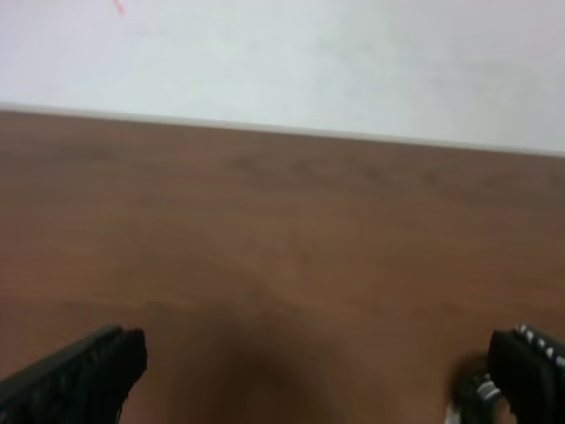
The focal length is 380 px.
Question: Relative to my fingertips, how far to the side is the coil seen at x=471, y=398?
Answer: Right by 132 millimeters.

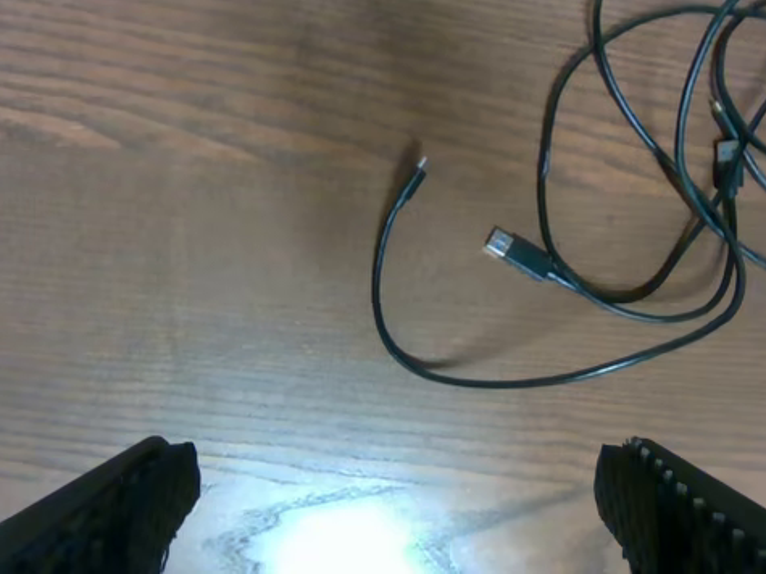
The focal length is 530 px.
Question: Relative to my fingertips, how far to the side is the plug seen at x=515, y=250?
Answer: Right by 68 millimeters.

